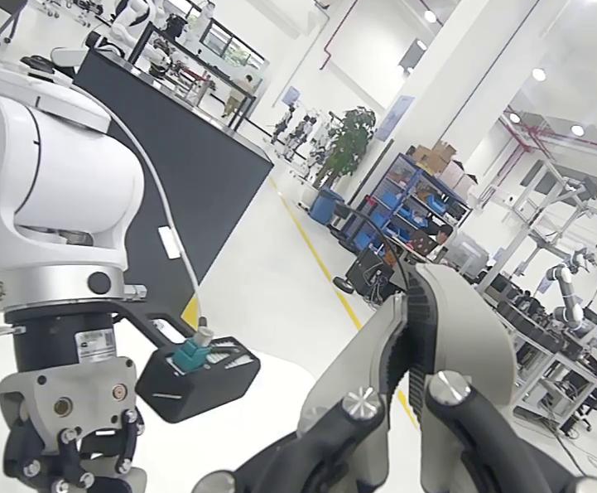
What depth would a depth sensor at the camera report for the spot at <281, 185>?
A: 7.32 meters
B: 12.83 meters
A
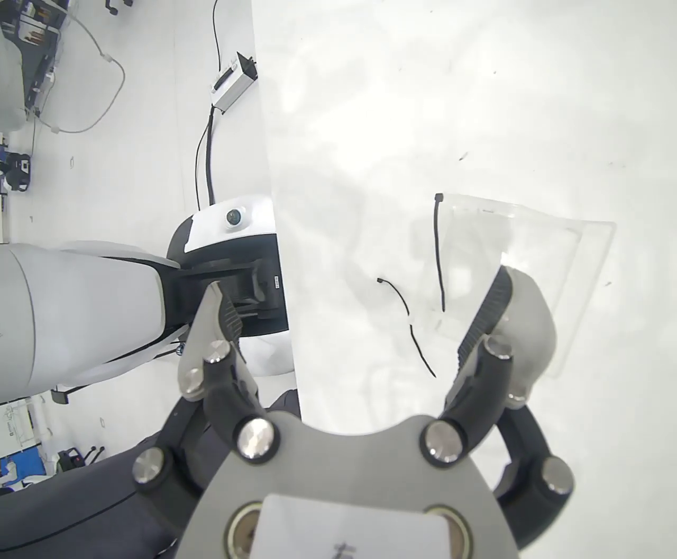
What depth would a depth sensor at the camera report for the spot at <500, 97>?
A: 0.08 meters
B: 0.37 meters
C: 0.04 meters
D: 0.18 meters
D
